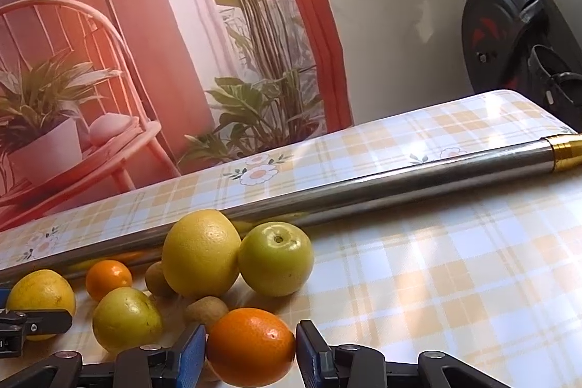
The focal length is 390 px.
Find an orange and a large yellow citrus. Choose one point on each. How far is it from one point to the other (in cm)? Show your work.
Orange: at (249, 348), depth ≈ 13.0 cm
Large yellow citrus: at (200, 248), depth ≈ 23.9 cm
Difference in the image plane ≈ 4.5 cm
Depth difference = 23.9 − 13.0 = 10.9 cm
Total distance = √(difference in the image plane² + depth difference²) = √(4.5² + 10.9²) = 11.8 cm
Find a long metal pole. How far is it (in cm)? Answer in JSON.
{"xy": [344, 199], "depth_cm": 27.0}
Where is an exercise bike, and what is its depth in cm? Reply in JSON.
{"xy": [521, 45], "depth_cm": 68.0}
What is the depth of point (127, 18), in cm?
58.4
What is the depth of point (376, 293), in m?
0.228
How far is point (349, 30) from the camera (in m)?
1.098
